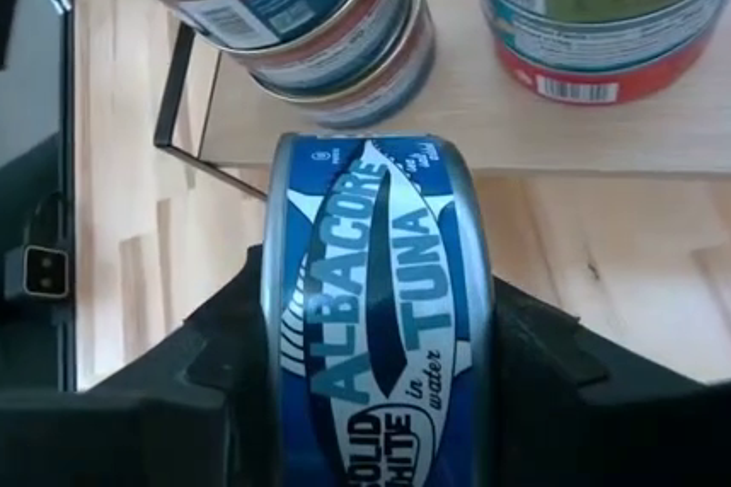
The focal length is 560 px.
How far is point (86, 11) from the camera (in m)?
0.631
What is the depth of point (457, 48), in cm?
25.5
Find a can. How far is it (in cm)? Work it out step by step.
Pixel: (377, 280)
Opposite edges: (263, 310), (493, 310)
Apparent size = 493 − 263 = 230 px
True size ≈ 3.5 cm
Depth = focal length × true size / apparent size = 560 × 3.5 / 230 = 8.5 cm
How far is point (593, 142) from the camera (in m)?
0.219
